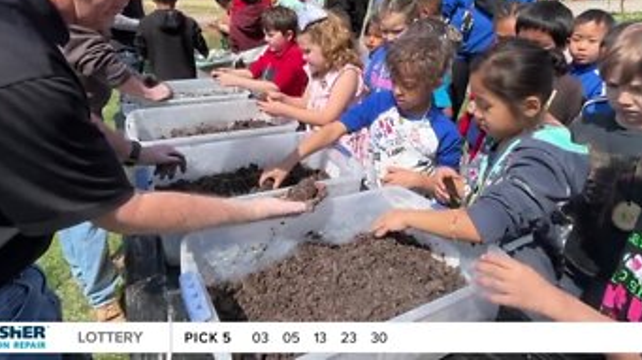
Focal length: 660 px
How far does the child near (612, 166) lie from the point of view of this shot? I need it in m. 1.37
